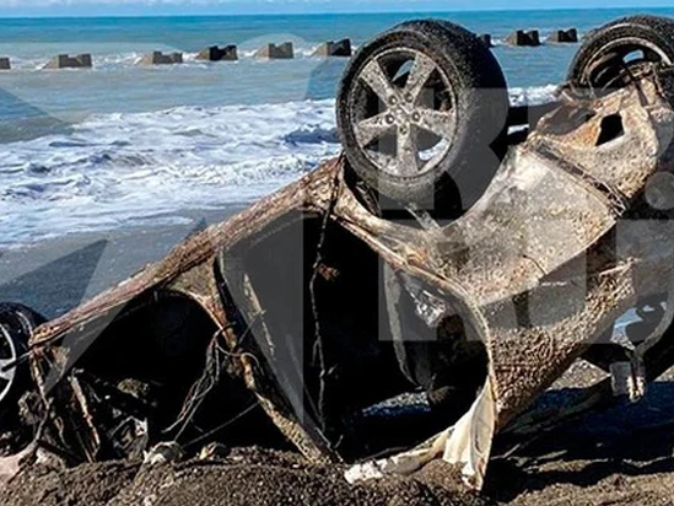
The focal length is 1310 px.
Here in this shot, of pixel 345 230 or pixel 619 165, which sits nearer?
pixel 619 165

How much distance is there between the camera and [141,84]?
123 feet

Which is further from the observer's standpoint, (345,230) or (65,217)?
(65,217)

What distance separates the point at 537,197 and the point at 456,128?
1.21ft

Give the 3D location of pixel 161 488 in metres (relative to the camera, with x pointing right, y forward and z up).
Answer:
(-0.66, 4.96, -0.89)

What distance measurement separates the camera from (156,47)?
68.6m

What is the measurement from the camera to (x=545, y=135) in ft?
15.2

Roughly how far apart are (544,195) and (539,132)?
25 centimetres

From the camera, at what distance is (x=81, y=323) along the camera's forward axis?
5.66m

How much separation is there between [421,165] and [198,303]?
1.30m

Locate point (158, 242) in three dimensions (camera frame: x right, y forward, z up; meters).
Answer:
(-1.68, 12.38, 0.10)

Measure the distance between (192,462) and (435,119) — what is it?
1.77 m

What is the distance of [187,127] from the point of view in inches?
896

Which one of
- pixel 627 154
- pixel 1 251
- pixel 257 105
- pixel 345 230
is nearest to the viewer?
pixel 627 154

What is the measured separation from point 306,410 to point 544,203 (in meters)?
1.57

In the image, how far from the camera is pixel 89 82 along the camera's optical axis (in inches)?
1533

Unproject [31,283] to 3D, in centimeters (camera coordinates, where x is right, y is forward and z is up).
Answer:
(-243, 1040, -24)

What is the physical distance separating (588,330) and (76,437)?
2480 mm

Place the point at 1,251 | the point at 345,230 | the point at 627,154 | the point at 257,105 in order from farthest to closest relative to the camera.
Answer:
the point at 257,105, the point at 1,251, the point at 345,230, the point at 627,154

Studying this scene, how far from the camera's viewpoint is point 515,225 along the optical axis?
4.62 m

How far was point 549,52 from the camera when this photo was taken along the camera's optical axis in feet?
179

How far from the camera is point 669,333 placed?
5.70 meters

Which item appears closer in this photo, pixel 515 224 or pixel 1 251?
pixel 515 224
